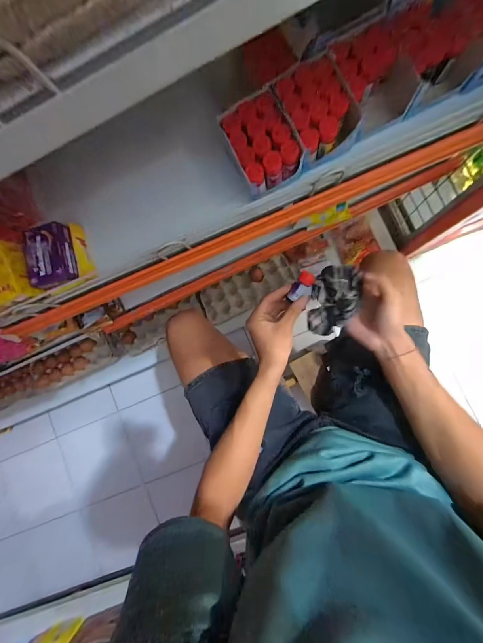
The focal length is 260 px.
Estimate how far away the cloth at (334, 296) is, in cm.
42.9
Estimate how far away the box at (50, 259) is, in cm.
38.6
